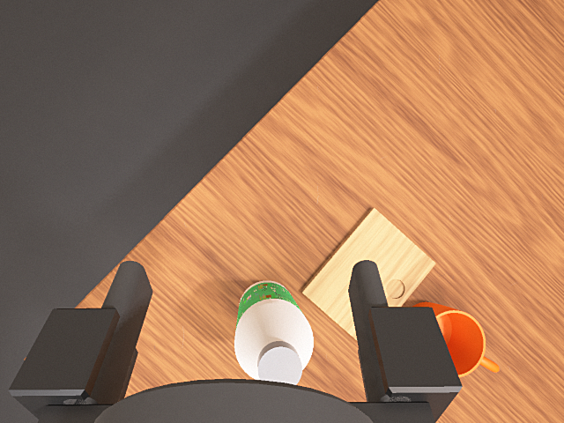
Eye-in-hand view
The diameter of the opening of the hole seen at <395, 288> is 0.9 in.
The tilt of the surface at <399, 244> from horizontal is 0 deg.
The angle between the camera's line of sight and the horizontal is 84 deg.
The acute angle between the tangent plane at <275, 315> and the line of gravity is 28 deg.
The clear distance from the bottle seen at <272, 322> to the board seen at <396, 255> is 0.5 in.
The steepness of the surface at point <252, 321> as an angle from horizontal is 62 deg.
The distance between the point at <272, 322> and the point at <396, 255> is 8.4 in.
